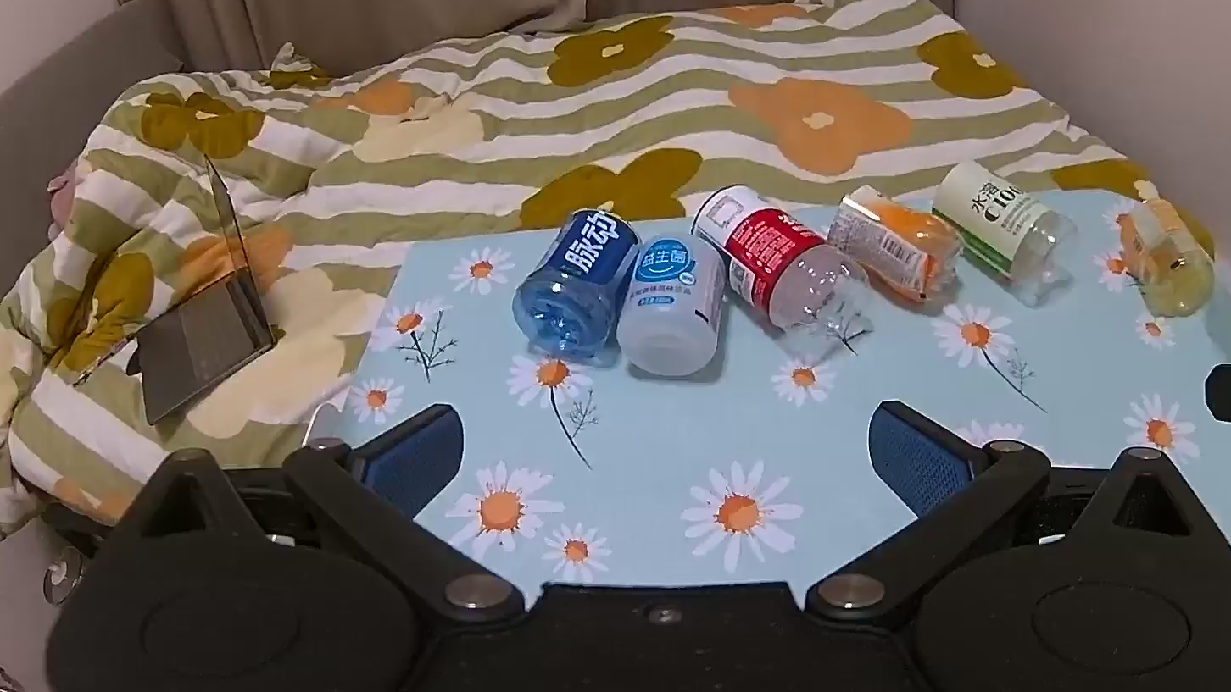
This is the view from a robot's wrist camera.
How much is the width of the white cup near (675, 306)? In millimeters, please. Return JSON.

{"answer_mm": 59}

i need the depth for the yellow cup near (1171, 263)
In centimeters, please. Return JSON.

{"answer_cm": 35.8}

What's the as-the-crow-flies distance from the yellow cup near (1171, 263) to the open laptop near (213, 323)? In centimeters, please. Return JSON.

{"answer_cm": 108.1}

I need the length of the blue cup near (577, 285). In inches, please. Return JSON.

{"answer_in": 4.0}

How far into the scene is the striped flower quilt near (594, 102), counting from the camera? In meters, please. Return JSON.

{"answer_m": 1.075}

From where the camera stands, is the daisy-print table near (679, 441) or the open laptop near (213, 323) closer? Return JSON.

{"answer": "daisy-print table"}

